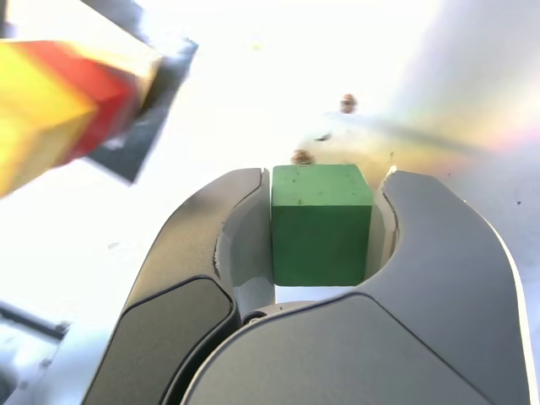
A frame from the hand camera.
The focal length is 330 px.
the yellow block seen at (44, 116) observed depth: 12.3cm
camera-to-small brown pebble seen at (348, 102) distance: 17.4cm
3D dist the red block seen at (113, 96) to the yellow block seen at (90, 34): 3.8cm
